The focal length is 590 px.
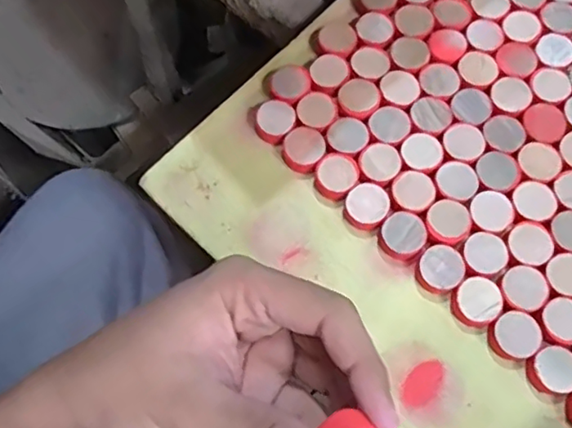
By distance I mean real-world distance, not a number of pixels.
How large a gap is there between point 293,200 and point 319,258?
3.4cm

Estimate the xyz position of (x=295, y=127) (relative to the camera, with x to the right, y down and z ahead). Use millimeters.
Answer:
(5, -46, 313)

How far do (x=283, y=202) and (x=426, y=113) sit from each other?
0.09 meters

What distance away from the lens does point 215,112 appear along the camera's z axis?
332mm

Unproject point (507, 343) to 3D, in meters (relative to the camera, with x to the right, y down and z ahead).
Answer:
(0.103, 0.060, 0.272)

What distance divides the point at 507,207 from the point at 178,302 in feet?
0.56

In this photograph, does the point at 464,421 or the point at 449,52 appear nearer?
the point at 464,421

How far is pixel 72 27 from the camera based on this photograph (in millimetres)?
969

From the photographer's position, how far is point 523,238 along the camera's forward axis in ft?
0.94

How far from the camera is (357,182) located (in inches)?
11.77

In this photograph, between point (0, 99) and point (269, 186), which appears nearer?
point (269, 186)

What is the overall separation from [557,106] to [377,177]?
0.352 ft

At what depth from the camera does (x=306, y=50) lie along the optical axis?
0.34 meters

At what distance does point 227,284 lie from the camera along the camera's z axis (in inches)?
8.62

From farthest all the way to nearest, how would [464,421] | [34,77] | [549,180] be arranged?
[34,77], [549,180], [464,421]

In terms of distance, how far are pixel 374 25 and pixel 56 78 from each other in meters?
0.78

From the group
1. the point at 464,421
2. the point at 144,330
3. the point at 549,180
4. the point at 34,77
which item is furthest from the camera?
the point at 34,77

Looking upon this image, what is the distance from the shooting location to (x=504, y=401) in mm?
272

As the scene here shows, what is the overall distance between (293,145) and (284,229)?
44 millimetres

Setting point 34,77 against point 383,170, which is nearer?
point 383,170

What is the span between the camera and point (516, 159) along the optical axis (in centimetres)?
30.4

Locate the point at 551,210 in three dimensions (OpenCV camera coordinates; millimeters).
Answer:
(133, -2, 294)

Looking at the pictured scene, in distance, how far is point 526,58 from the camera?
0.32 meters
